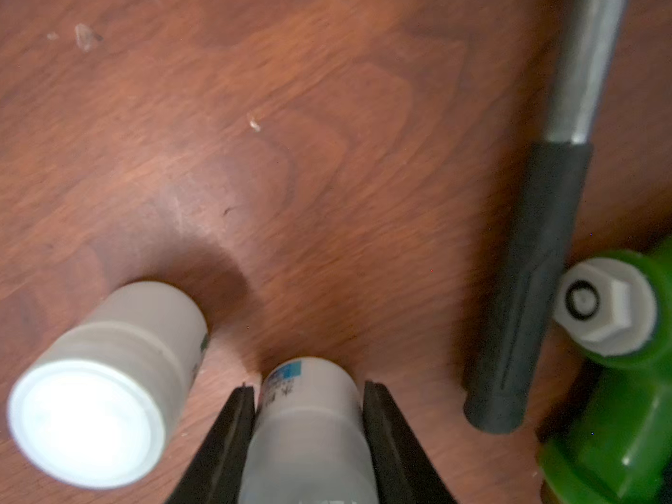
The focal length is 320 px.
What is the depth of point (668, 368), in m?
0.08
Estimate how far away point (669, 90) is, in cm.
8.2
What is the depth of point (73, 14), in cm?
7.4
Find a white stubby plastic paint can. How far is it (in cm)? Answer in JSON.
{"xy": [98, 399], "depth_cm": 6.8}
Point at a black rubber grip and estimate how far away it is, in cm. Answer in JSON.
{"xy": [512, 333], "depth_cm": 8.8}
